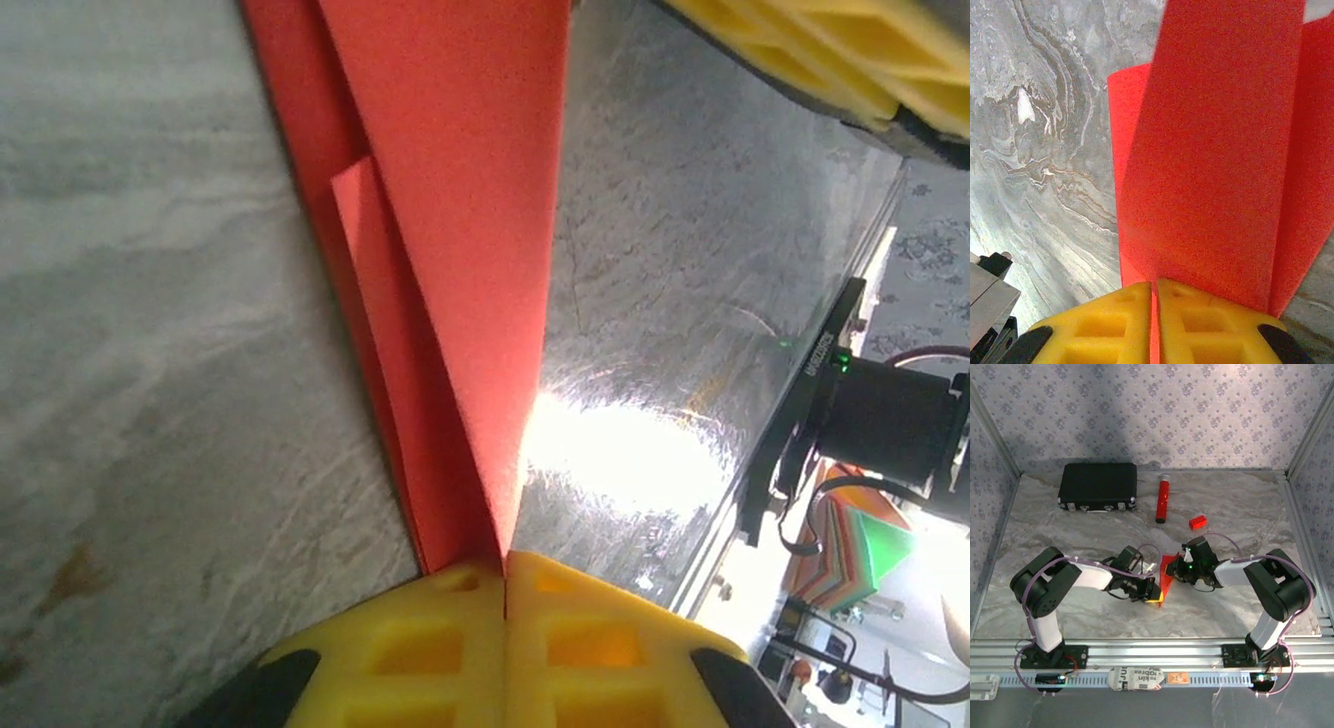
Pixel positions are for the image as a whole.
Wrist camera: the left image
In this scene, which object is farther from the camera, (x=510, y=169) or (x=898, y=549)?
(x=898, y=549)

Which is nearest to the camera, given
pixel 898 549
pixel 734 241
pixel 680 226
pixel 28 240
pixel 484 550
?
pixel 28 240

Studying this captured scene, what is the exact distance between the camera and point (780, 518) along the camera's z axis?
0.303 meters

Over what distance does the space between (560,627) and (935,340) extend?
0.703 metres

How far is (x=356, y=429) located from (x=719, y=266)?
120 millimetres

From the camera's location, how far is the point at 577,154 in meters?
0.085

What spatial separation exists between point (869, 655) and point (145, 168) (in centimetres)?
385.4

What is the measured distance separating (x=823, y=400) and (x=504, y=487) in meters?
0.298

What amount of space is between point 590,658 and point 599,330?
0.182 ft

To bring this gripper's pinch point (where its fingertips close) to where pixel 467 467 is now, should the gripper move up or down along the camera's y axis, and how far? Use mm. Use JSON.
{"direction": "up", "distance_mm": 21}

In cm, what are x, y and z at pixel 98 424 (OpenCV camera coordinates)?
(-2.9, 0.4, 4.4)

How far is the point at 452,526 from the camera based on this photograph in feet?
0.269

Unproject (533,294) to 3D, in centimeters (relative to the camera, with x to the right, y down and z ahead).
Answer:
(0.5, -1.0, 8.1)

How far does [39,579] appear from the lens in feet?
0.142

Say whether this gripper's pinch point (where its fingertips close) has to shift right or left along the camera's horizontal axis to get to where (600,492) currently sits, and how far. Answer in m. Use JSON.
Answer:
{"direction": "right", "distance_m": 0.022}

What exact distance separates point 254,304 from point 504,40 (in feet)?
0.129

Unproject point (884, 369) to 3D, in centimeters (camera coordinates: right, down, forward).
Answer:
(21.8, 0.2, 32.8)

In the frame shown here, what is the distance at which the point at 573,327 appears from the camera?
0.099 meters

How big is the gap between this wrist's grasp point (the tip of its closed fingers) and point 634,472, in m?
0.063

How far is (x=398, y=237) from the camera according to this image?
0.199 feet

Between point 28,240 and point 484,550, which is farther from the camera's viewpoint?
point 484,550

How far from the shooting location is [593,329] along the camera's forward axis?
10.5 cm

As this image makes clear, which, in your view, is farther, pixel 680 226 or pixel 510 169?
pixel 680 226

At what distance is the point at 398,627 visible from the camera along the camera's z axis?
70 mm

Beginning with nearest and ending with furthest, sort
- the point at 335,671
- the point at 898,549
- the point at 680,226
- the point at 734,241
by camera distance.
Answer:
1. the point at 335,671
2. the point at 680,226
3. the point at 734,241
4. the point at 898,549

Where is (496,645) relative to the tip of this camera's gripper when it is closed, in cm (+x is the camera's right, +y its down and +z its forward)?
(-0.1, -0.5, -2.9)

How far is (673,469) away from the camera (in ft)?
0.571
